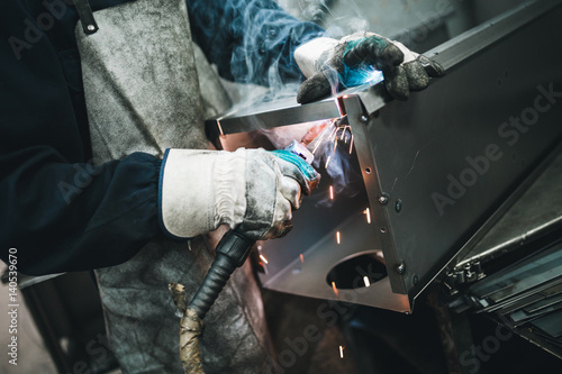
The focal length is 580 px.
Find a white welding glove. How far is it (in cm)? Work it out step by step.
Position in the image: (228, 192)
Edge pixels: (160, 191), (306, 191)
Size in the image = 306 − 160 = 146 px
Actual size ≈ 20.0 cm
Depth = focal length × actual size / size in the image = 580 × 20.0 / 146 = 79.5 cm
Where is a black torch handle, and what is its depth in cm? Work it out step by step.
Position in the image: (221, 270)
Edge pixels: (196, 312), (243, 234)
Size in the image = √((243 − 196)² + (312 − 234)²) = 91 px
Actual size ≈ 12.5 cm
Depth = focal length × actual size / size in the image = 580 × 12.5 / 91 = 79.7 cm
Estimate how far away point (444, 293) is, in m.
0.96
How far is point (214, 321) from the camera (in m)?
1.01
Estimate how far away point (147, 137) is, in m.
0.93
